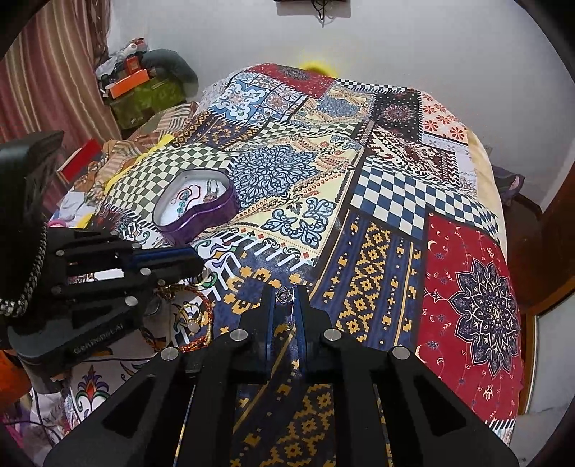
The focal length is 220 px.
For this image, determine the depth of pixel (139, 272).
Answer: approximately 11.7 centimeters
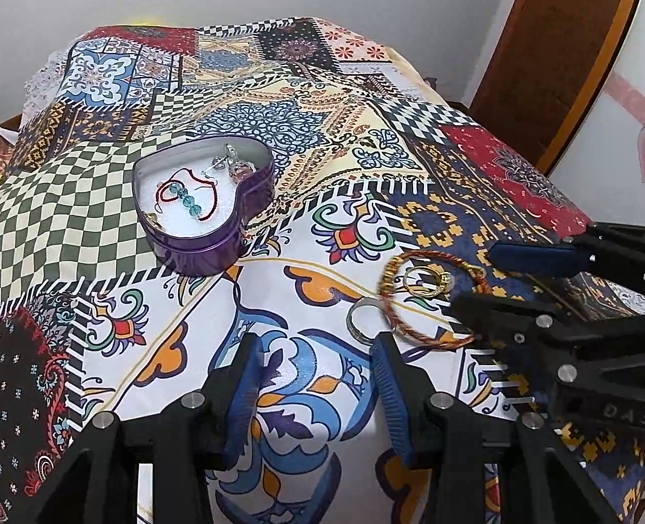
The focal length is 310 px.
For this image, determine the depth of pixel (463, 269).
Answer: approximately 15.9 centimeters
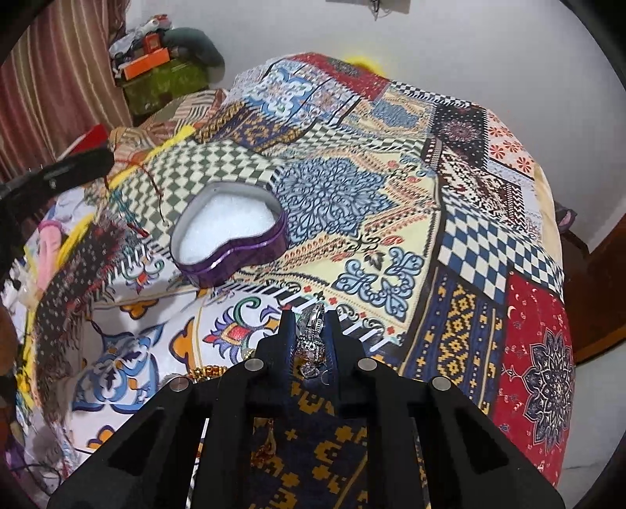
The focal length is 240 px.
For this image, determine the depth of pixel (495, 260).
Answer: approximately 17.3 centimeters
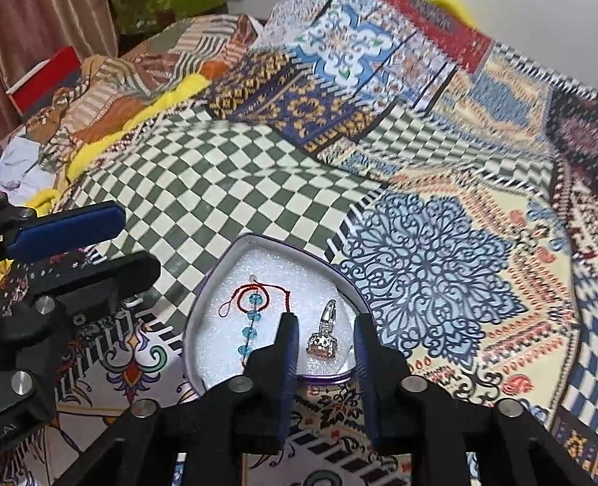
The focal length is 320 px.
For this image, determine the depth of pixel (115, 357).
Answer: approximately 17.6 centimeters
